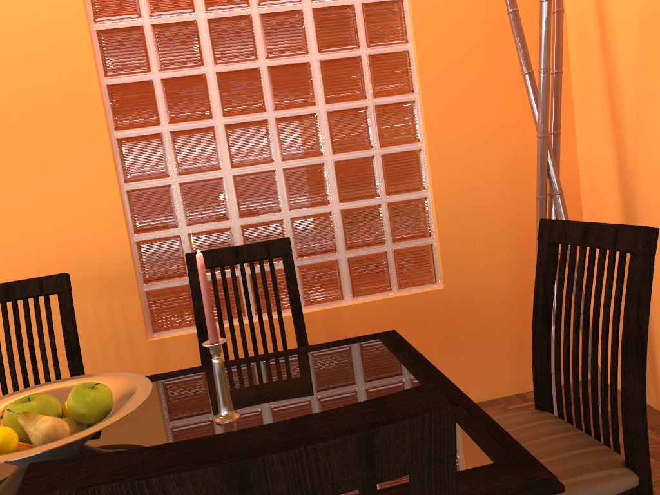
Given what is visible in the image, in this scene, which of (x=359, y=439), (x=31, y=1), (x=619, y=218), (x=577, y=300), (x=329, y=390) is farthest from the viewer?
(x=619, y=218)

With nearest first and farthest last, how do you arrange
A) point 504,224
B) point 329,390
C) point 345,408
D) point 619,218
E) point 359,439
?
point 359,439, point 345,408, point 329,390, point 619,218, point 504,224

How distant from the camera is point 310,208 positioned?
80.3 inches

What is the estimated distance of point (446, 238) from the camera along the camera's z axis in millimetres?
2122

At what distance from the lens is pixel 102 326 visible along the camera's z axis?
1.96 metres

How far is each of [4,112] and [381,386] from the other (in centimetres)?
157

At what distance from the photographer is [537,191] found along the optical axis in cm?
187

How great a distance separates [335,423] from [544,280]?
907mm

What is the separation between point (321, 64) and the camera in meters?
2.00

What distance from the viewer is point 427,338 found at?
2.15 m

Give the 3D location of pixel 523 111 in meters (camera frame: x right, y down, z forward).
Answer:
(0.72, -0.50, 2.12)

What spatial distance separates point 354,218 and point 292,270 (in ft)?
1.99

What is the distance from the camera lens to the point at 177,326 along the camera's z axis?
201 cm

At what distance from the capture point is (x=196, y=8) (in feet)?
6.25

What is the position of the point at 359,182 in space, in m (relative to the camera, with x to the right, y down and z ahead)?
(0.11, -0.23, 2.06)

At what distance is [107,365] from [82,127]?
2.65ft

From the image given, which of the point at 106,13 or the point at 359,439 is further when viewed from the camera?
the point at 106,13

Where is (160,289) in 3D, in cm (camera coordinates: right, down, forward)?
(-59, 14, 198)

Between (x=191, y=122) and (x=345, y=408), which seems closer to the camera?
(x=345, y=408)

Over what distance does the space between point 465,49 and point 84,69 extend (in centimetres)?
131

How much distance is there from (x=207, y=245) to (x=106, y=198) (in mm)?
367

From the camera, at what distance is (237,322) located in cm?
205

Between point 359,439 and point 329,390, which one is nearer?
point 359,439
